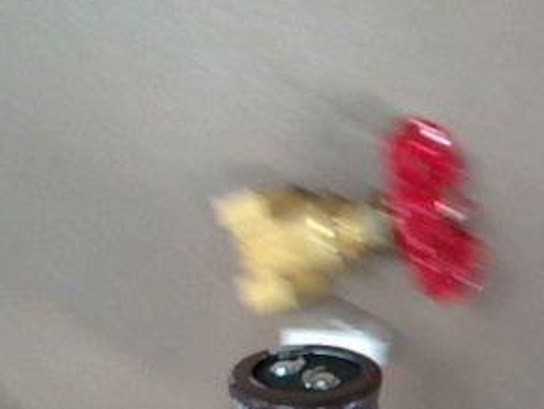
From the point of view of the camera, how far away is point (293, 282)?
0.707 ft

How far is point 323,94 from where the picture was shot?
231 millimetres

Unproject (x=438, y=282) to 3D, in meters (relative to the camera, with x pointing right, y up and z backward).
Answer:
(0.045, -0.021, -0.192)

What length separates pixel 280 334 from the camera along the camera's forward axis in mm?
239

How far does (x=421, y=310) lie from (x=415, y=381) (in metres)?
0.024

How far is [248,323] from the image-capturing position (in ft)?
0.790

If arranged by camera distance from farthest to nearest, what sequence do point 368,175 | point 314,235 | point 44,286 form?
point 44,286 → point 368,175 → point 314,235

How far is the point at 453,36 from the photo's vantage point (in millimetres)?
222

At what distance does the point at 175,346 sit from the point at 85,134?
0.246 feet

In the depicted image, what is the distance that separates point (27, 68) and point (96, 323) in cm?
8.5

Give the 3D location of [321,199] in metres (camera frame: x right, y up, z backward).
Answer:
(0.015, 0.001, -0.219)

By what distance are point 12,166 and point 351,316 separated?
0.122 m

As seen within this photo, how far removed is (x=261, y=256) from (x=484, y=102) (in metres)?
0.083

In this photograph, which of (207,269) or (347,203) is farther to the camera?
(207,269)

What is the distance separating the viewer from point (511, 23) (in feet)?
0.718

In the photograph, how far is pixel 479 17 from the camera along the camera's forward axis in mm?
220

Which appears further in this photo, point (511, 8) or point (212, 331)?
point (212, 331)

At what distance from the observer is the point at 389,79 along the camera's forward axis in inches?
8.92

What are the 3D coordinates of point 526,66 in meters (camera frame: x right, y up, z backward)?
(0.077, 0.042, -0.219)

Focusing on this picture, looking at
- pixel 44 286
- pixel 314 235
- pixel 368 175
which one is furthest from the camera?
pixel 44 286

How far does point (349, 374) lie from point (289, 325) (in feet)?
0.327

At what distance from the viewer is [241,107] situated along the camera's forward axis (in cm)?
23.6

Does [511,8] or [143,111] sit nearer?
[511,8]
